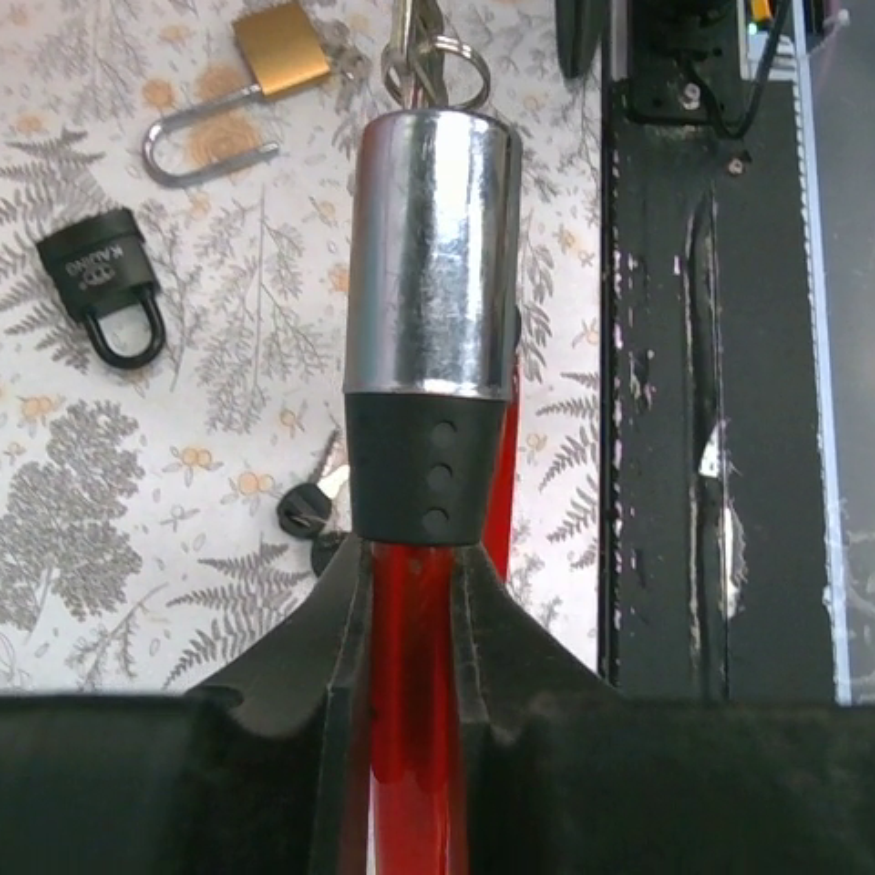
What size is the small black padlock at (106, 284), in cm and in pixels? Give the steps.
Real span ≈ 8.6 cm
Edges: (80, 223), (141, 365)
Apparent span = √((141 − 80)² + (365 − 223)²) = 155 px
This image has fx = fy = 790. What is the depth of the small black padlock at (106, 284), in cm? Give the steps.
Distance from the camera = focal length × real span / apparent span = 790 × 8.6 / 155 = 43.8 cm
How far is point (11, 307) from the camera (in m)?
0.45
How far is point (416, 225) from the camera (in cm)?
10.6
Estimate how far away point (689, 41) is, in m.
0.50
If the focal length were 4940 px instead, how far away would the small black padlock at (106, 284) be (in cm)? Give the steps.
Distance from the camera = focal length × real span / apparent span = 4940 × 8.6 / 155 = 274.1 cm
